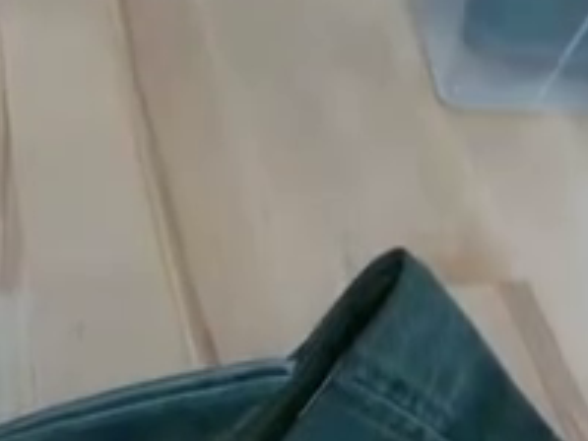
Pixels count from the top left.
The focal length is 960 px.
Operator: Kindly provide the distance between the spot at column 178, row 365 and the spot at column 276, row 143.
a: 0.024 m b: 0.113 m c: 0.052 m d: 0.243 m
Robot: b
Operator: depth from camera for the spot at column 178, row 365
a: 1.088 m b: 0.318 m c: 0.722 m d: 0.479 m
Robot: b
Operator: The spot at column 388, row 220 — depth?
a: 0.179 m b: 0.378 m c: 0.794 m
Robot: b
Operator: The spot at column 388, row 220 and the spot at column 512, row 291: distance?
a: 0.091 m b: 0.298 m c: 0.051 m d: 0.165 m
Robot: c
Operator: Depth of the spot at column 551, row 371 from the viewer?
a: 0.344 m b: 0.222 m c: 0.533 m
Robot: a
Operator: Determine whether the spot at column 178, row 309 or the spot at column 432, row 205 is closer to the camera.
a: the spot at column 178, row 309 b: the spot at column 432, row 205
Robot: a
Operator: Does the spot at column 276, row 143 sit beyond the 0.83 m mark from the camera?
a: No b: Yes
Robot: a
Operator: Estimate how far from the lens the spot at column 512, row 291 is.
a: 0.562 m b: 0.364 m
Robot: b
